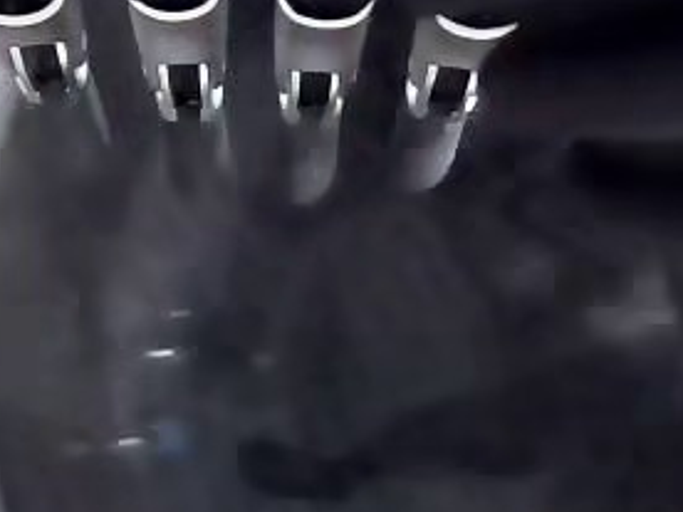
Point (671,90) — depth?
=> 6.0 cm
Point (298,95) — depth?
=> 14.8 cm
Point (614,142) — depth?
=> 6.6 cm
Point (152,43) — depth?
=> 12.8 cm
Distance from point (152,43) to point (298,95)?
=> 3.1 cm
